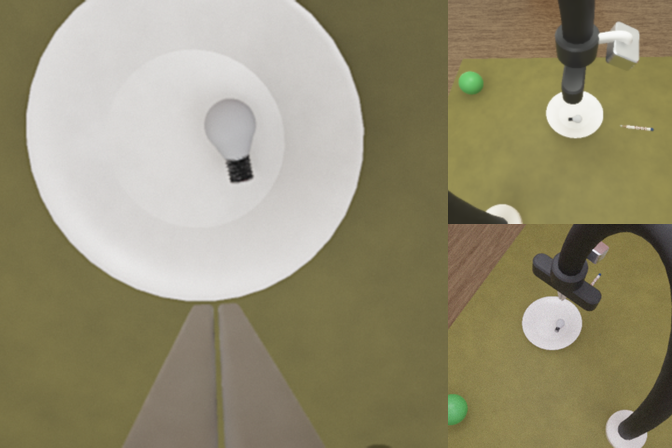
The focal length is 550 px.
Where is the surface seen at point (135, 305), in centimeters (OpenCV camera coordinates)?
(-4.9, 4.5, 30.0)

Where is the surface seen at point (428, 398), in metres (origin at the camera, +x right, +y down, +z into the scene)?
(0.112, 0.096, 0.304)

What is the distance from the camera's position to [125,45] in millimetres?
242

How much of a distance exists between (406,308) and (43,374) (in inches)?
8.28

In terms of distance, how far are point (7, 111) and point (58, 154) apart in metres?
0.038

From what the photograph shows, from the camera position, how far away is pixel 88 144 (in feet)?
0.859

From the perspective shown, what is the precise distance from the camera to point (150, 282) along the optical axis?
0.274 meters

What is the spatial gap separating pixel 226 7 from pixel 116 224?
115 millimetres

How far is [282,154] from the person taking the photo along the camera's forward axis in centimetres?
25.9

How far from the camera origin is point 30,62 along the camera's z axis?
25.9cm

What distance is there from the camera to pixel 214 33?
9.41 inches

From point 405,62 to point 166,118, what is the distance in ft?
0.362

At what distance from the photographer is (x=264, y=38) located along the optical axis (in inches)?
9.24

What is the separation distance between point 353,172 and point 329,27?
6.4 cm

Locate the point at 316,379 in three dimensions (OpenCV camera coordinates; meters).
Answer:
(0.052, 0.087, 0.307)

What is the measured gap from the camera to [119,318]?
0.999 feet

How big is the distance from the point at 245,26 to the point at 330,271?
0.128m

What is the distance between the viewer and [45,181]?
26.0cm
